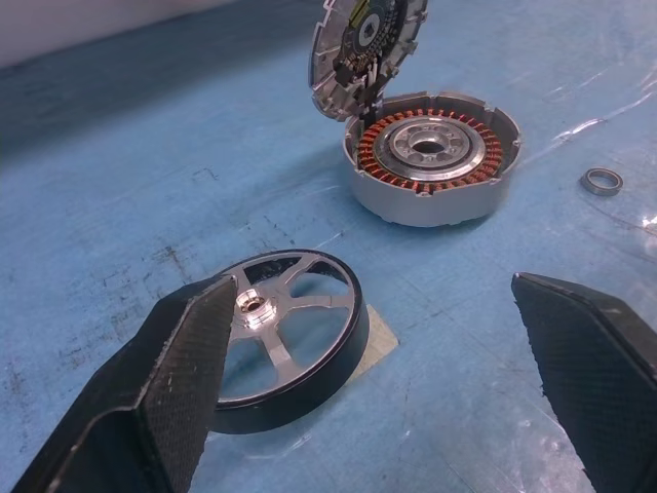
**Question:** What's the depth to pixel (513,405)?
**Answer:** 15.3 centimetres

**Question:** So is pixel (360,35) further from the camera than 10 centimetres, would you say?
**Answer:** yes

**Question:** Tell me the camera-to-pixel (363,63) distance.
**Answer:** 20.7 centimetres

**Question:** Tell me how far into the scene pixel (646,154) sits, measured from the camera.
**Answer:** 24.3 centimetres

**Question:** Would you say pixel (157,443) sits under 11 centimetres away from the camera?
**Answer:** yes

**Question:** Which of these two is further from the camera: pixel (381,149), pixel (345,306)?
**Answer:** pixel (381,149)

